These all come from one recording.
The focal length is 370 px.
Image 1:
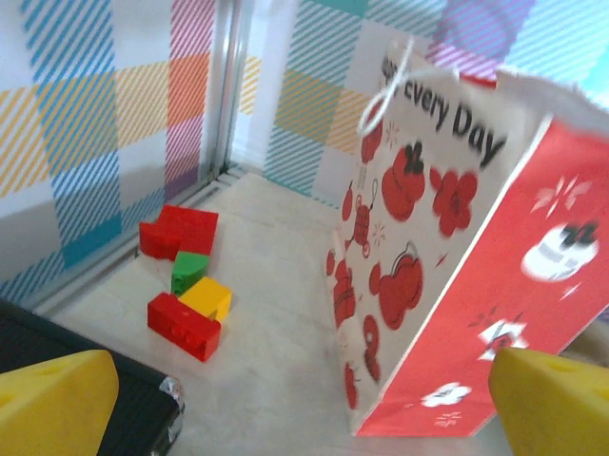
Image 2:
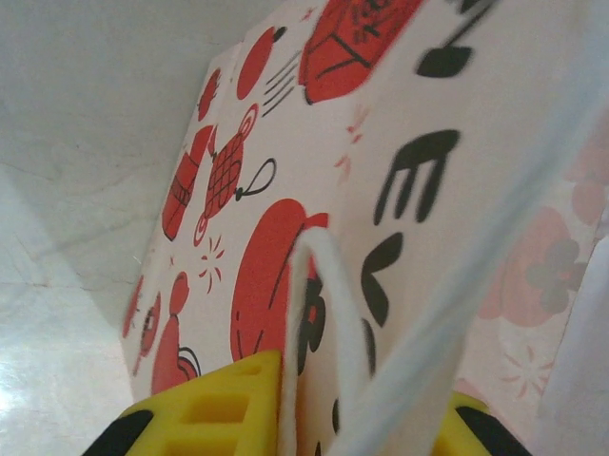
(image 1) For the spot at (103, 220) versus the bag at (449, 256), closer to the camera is the bag at (449, 256).
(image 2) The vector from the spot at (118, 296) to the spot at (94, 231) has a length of 4.8 cm.
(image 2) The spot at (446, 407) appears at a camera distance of 6.3 cm.
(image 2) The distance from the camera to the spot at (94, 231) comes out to 24.5 cm.
